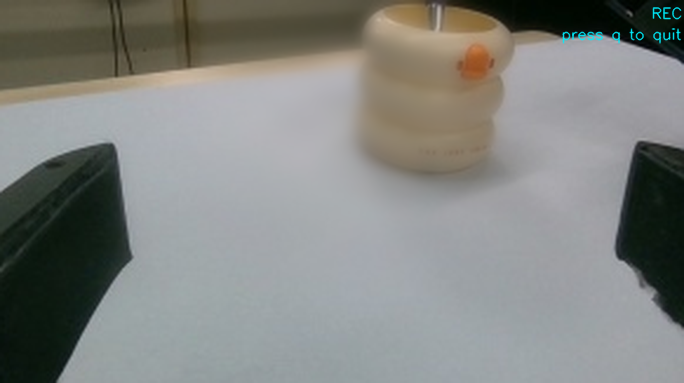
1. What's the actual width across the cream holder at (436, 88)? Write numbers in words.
four inches
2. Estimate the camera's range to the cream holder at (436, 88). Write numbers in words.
thirteen inches
